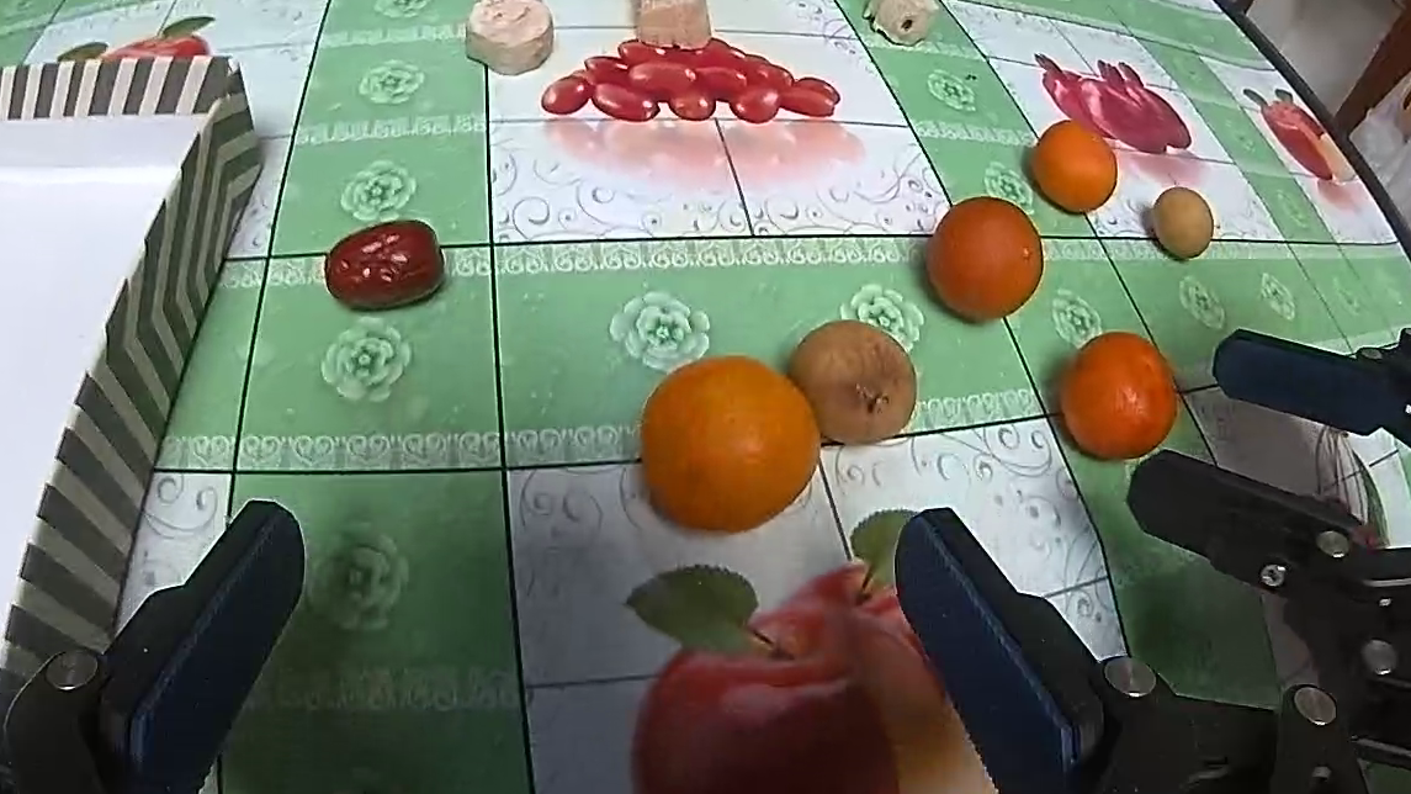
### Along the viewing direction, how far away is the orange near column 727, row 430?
roughly 13 centimeters

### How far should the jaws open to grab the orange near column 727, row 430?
roughly 3 centimeters

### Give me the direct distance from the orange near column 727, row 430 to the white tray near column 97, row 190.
roughly 19 centimeters

